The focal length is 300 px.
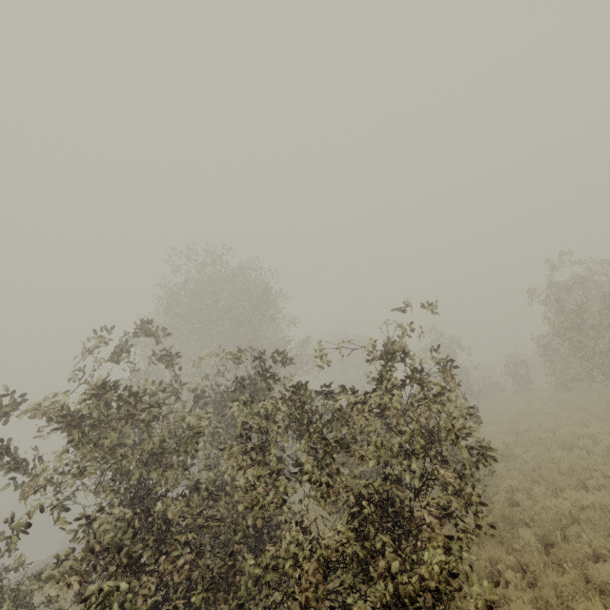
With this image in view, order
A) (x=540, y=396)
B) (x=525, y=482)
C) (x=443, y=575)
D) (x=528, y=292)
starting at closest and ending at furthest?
(x=443, y=575) → (x=525, y=482) → (x=528, y=292) → (x=540, y=396)

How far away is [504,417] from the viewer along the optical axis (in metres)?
18.4

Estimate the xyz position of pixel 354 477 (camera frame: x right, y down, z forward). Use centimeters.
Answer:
(90, 318, 561)

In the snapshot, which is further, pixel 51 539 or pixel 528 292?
pixel 51 539

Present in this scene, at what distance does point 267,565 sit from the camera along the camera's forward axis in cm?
487

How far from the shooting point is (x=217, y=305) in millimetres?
18969

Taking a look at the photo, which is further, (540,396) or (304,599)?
(540,396)

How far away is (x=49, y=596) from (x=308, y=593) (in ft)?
22.1

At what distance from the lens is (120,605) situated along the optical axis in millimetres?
4078

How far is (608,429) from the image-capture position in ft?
36.6

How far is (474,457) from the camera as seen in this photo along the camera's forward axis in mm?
5449

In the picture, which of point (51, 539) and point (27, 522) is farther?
point (51, 539)

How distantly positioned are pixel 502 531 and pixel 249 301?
646 inches

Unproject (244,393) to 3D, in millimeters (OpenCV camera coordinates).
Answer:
(-1795, 2615, 9047)

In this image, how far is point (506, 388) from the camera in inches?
1102

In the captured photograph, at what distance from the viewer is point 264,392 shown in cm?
893

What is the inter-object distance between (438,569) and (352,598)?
139 centimetres

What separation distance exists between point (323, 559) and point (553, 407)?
1901 cm

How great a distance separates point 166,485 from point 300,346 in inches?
712

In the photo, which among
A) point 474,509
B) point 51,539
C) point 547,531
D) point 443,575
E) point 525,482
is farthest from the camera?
point 51,539

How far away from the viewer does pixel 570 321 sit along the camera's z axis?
1487cm

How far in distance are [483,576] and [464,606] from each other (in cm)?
88
